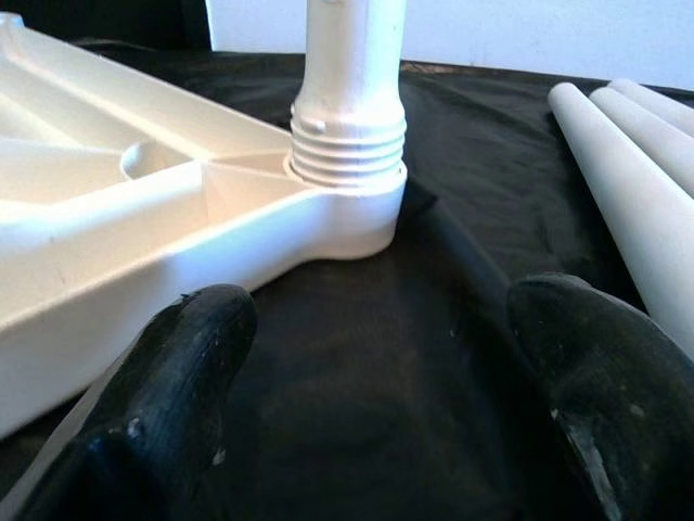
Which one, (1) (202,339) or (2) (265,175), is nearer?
(1) (202,339)

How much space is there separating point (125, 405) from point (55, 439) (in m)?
0.010

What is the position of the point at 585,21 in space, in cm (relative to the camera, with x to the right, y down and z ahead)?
(31.0, -30.3, 56.6)

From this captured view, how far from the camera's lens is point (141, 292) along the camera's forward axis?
11.8cm

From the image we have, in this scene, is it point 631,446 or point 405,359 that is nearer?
point 631,446

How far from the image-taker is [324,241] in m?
0.174

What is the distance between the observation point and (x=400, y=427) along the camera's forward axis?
0.117 metres

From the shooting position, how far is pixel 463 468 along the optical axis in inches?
4.21

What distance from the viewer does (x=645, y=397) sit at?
0.202 feet

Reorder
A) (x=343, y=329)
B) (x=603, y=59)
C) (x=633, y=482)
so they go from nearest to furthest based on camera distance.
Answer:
(x=633, y=482) → (x=343, y=329) → (x=603, y=59)

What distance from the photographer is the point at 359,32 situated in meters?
0.145

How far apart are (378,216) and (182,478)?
0.407 feet

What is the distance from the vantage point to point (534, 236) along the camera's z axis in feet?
0.665

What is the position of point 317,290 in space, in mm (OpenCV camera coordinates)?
(-11, 13, 168)

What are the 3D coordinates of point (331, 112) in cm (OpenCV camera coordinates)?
(-0.5, -5.1, 15.8)

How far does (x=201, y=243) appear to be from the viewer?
12.7 centimetres

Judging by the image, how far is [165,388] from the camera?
0.062 meters

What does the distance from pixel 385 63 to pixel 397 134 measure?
0.025 metres

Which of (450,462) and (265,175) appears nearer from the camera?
(450,462)

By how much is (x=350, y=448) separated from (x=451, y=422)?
0.028 m

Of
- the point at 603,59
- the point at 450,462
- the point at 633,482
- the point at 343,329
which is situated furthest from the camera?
the point at 603,59

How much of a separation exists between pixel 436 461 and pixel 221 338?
6.5cm

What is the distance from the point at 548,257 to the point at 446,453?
0.357ft
